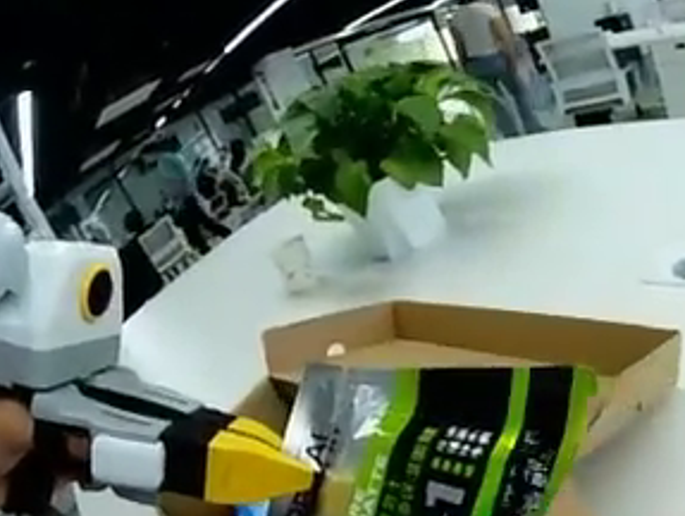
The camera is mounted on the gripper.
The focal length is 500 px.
- more remote of the surface at column 168, row 445 and the surface at column 301, row 99: the surface at column 301, row 99
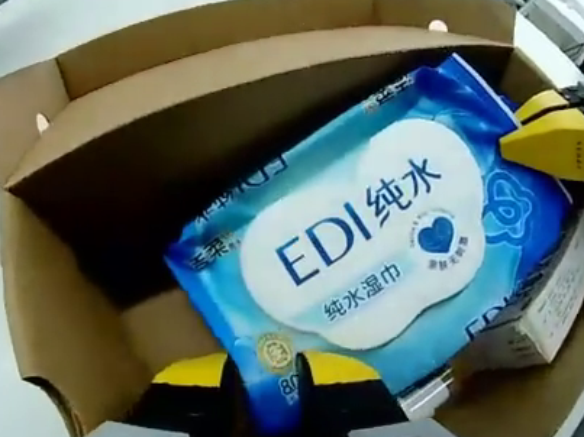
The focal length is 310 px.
- more remote of the surface at column 99, row 389 and the surface at column 336, row 78: the surface at column 336, row 78
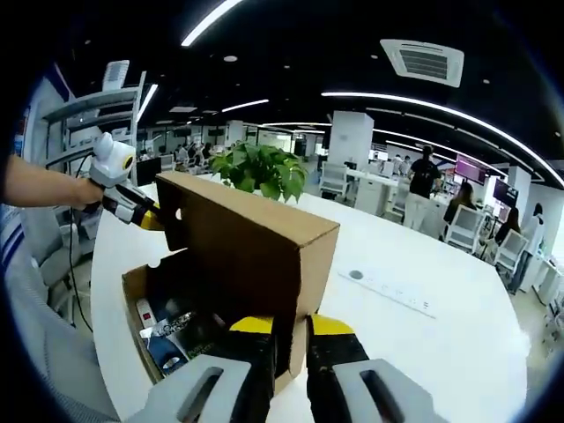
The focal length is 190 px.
- more remote of the surface at column 290, row 68 and the surface at column 393, row 106: the surface at column 393, row 106
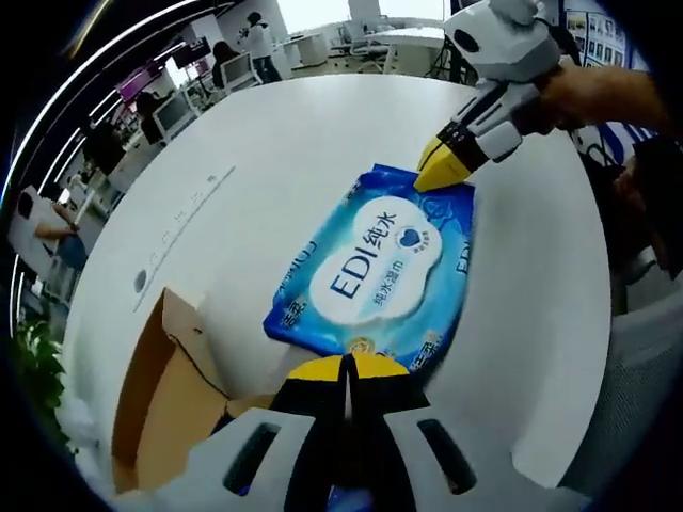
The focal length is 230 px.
- more remote of the surface at column 270, row 162 and the surface at column 391, row 288: the surface at column 270, row 162
